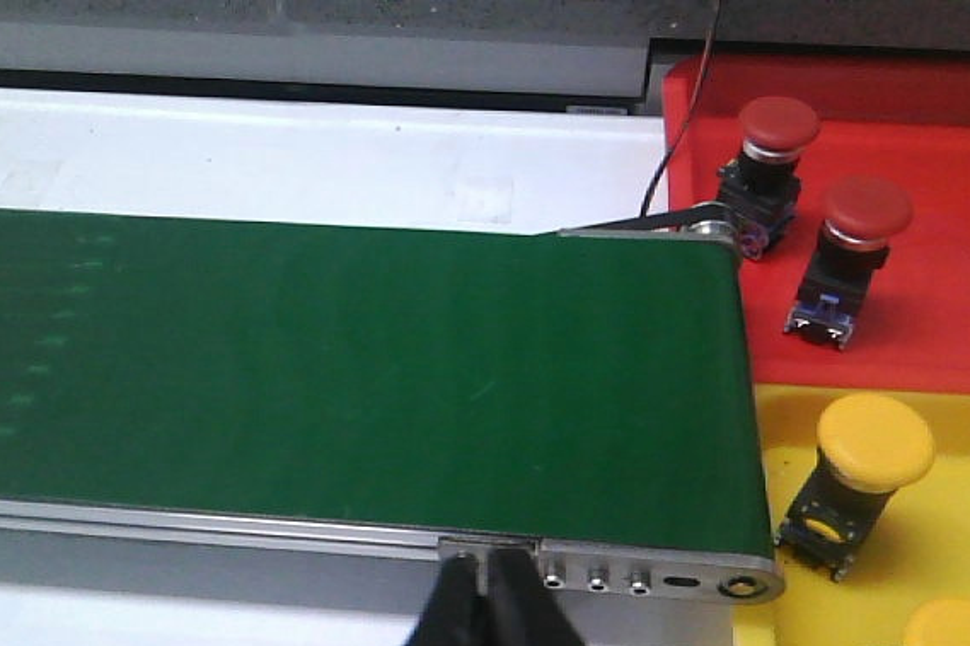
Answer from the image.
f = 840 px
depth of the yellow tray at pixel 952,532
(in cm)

34.9 cm.

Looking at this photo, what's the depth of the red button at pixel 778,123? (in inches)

15.7 in.

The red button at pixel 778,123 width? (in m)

0.036 m.

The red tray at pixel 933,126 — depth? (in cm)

51.4 cm.

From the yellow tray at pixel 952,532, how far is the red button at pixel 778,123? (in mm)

198 mm.

